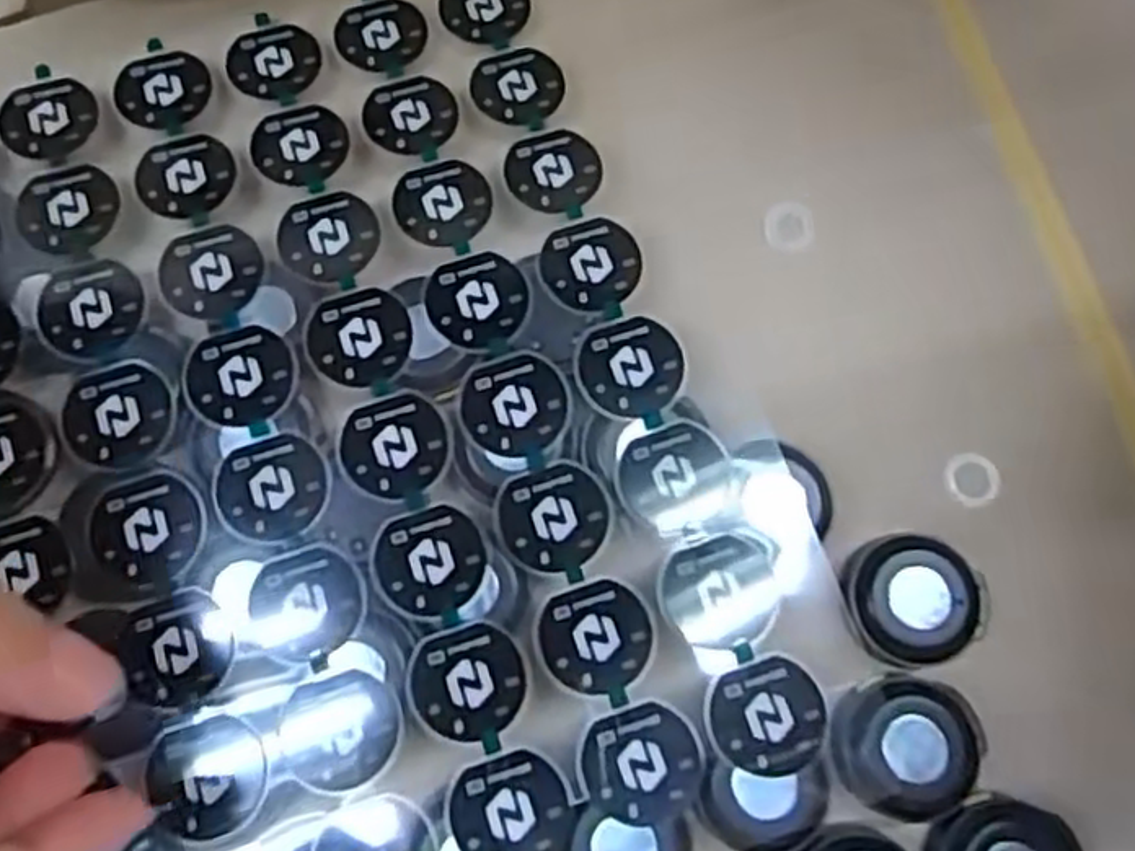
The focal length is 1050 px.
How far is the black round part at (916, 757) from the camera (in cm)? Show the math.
Endpoints: (830, 746), (983, 746)
Physical size ≈ 3.3 cm
Size in the image = 983 - 830 = 153 px
Depth = focal length * physical size / size in the image = 1050 * 3.3 / 153 = 22.6 cm
